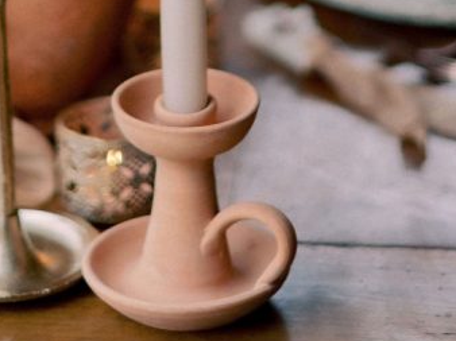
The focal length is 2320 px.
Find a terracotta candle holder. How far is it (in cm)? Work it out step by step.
Pixel: (189, 219)
Endpoints: (189, 328), (208, 72)
Span in pixels = sqrt((208 - 189)^2 + (328 - 72)^2) = 257 px
Real span: about 13.8 cm
Distance = focal length * real span / span in pixels = 2320 * 13.8 / 257 = 124.6 cm
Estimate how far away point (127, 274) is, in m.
1.262
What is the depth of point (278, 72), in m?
1.530
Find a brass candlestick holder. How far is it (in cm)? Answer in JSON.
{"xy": [2, 229], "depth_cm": 129.4}
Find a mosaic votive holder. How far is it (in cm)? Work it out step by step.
Pixel: (100, 166)
Endpoints: (73, 105), (126, 220)
Span in pixels = sqrt((126 - 73)^2 + (220 - 105)^2) = 127 px
Real span: about 7.3 cm
Distance = focal length * real span / span in pixels = 2320 * 7.3 / 127 = 133.4 cm
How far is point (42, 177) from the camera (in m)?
1.393
